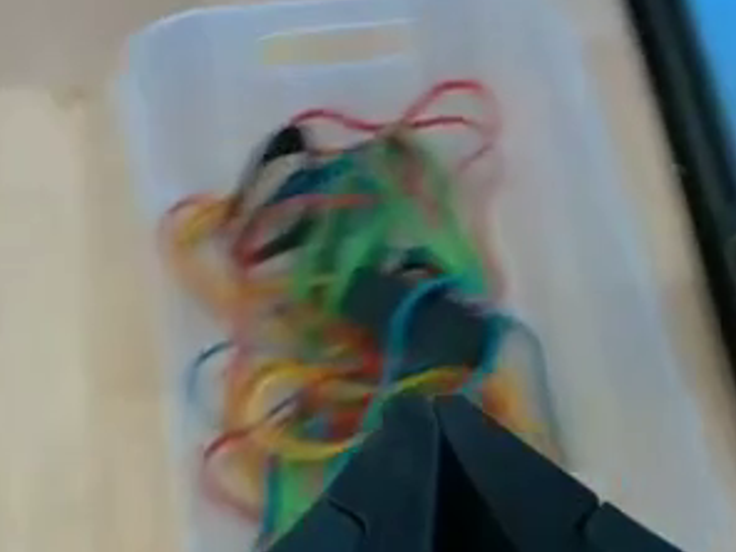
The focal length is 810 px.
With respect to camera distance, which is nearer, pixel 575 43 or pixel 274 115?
pixel 274 115

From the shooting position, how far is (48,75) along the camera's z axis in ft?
1.040

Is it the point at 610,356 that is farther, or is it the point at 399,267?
the point at 610,356

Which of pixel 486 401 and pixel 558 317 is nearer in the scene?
pixel 486 401

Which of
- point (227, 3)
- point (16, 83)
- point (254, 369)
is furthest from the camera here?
point (227, 3)

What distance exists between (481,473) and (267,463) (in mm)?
180

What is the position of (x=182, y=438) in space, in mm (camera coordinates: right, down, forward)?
(-64, 56, 272)

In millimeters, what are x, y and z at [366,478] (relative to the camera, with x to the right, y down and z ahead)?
(0, 20, 78)

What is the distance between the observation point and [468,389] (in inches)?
9.80

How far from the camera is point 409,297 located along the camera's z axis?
24.8cm

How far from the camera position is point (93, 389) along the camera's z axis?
0.899ft

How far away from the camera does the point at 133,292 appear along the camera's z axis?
289mm

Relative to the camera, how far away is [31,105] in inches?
12.24

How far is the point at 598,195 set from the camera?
32.8 cm

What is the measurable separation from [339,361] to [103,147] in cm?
13.2

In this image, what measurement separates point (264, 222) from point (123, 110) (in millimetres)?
87

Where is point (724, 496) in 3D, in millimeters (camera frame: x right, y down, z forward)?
(126, 78, 288)

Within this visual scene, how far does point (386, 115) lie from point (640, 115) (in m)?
0.108

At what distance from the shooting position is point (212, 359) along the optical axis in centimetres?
28.1

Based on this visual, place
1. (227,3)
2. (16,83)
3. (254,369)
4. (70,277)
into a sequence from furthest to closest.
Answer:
(227,3), (16,83), (70,277), (254,369)

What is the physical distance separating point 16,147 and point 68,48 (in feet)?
0.161

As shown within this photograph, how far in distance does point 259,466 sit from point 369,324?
0.057 m

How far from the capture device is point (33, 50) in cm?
32.0
